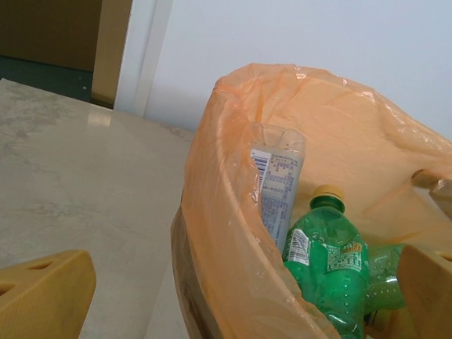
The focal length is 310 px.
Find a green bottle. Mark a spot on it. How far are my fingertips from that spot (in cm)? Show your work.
Where the fingertips would meet: at (243, 260), depth ≈ 9.4 cm
Green bottle: at (383, 290), depth ≈ 25.7 cm
Forward = object depth - fingertip depth = 25.7 - 9.4 = 16.3 cm
Right of the fingertips ≈ 12.1 cm
Down from the fingertips ≈ 8.6 cm
Distance = √(forward² + right² + down²) = √(16.3² + 12.1² + 8.6²) = 22.0 cm
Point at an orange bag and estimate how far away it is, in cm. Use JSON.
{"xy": [417, 190], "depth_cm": 29.1}
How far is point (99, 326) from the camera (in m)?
0.324
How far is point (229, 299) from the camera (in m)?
0.110
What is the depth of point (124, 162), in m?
0.513
